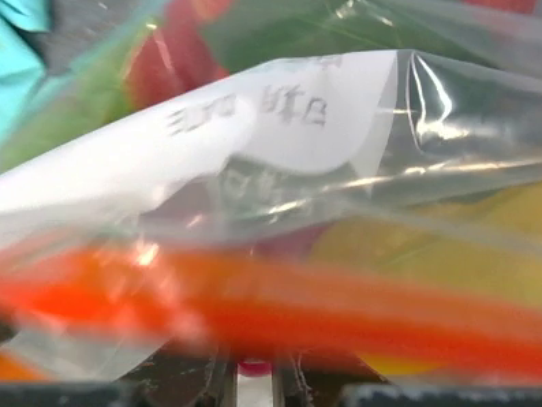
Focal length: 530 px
I'd like the distance from the camera to the spot at x=137, y=182. Answer: 9.9 centimetres
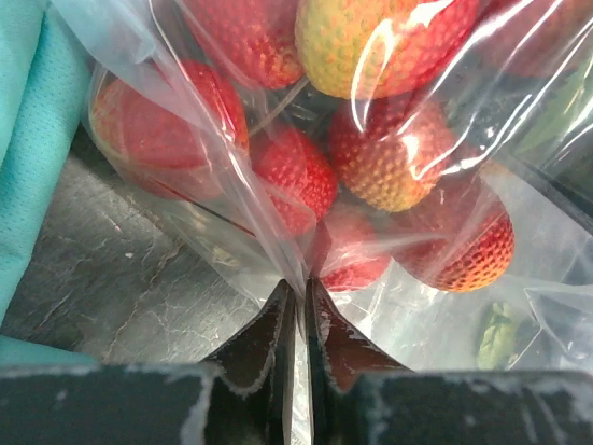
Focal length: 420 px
I'd like the distance from the camera to the spot at x=182, y=408. Answer: 3.1 centimetres
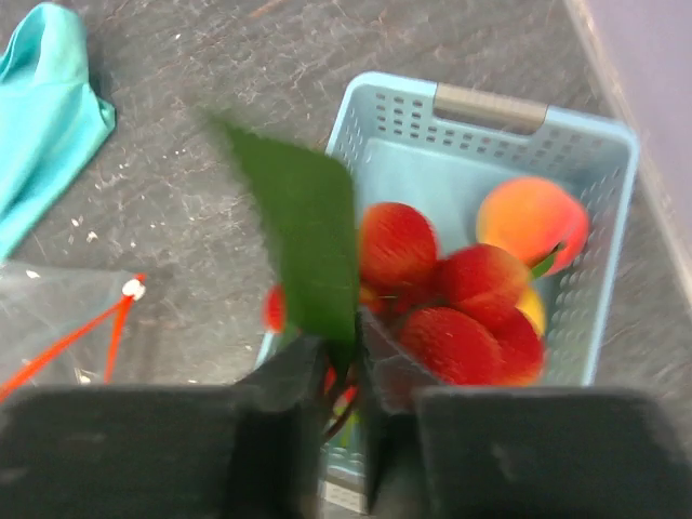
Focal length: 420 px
I'd like the distance from the camera to the spot at x=283, y=377. Answer: 8.4 centimetres
